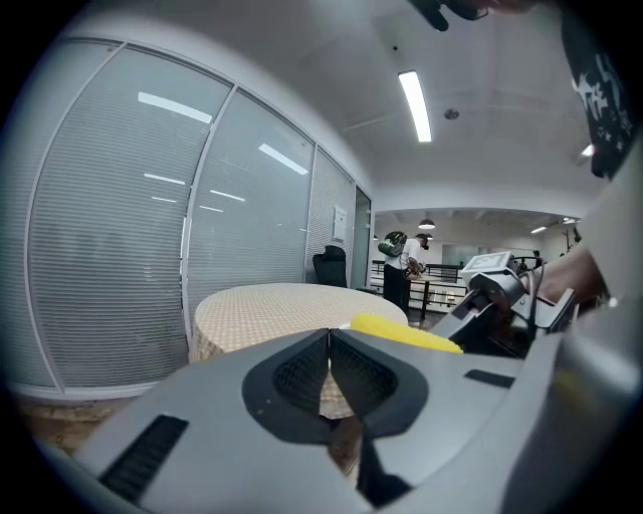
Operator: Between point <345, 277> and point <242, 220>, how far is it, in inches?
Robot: ~47.9in.
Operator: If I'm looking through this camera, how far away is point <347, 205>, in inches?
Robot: ~87.3in.
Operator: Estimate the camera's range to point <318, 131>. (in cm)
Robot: ~162.6cm.
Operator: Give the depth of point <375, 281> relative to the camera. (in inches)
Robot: ~129.1in.
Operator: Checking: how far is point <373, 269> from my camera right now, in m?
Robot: ~3.324m.
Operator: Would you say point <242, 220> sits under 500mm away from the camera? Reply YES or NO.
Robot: NO.
